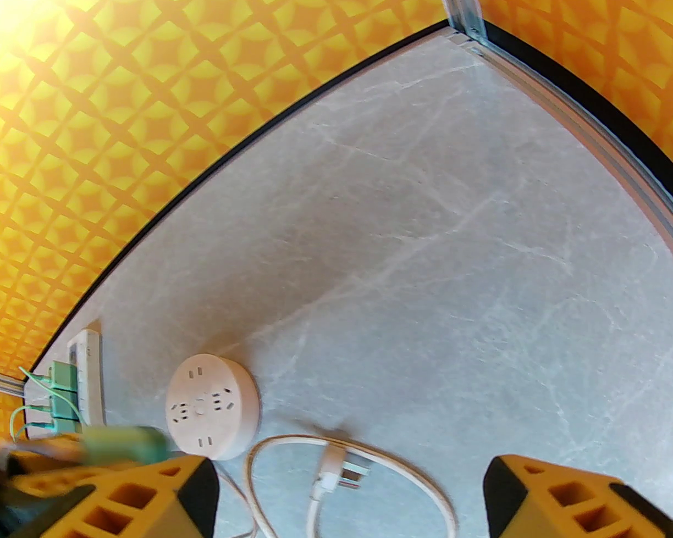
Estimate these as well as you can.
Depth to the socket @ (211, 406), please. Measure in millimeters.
approximately 291 millimeters

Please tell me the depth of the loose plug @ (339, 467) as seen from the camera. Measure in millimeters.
approximately 236 millimeters

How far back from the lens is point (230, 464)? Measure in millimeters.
approximately 296 millimeters

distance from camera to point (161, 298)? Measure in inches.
approximately 16.4 inches

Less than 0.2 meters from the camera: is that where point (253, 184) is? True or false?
false

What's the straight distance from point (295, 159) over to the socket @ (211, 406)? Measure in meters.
approximately 0.271 meters

